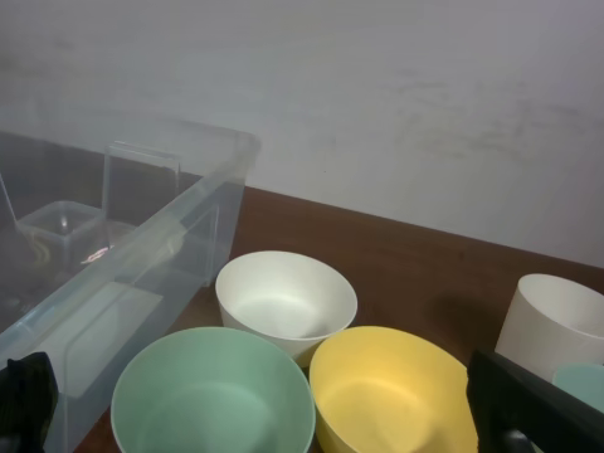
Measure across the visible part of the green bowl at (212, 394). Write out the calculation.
Actual size ≈ 12.0 cm
Opposite edges: (115, 390), (310, 390)
Size in pixels = 310 - 115 = 195 px
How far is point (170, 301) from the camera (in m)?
0.332
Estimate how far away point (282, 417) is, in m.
0.271
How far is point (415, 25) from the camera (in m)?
0.497
